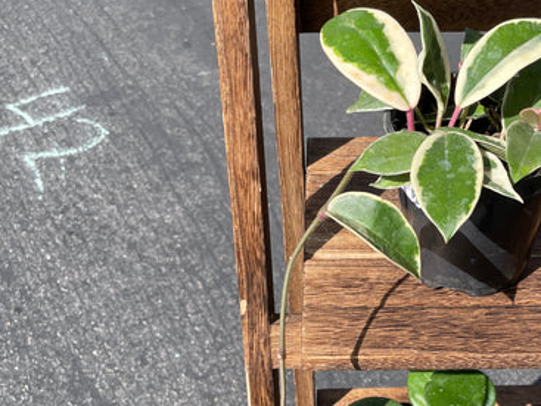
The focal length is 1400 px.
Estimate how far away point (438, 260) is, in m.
0.821
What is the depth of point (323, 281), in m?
0.850
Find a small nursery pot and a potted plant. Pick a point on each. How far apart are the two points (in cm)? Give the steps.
Small nursery pot: at (487, 234), depth ≈ 79.3 cm
Potted plant: at (459, 142), depth ≈ 75.7 cm
Difference across the image ≈ 5.0 cm
Depth difference = 79.3 - 75.7 = 3.6 cm
Distance = sqrt(difference across the image^2 + depth difference^2) = sqrt(5.0^2 + 3.6^2) = 6.2 cm
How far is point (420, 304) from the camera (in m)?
0.833
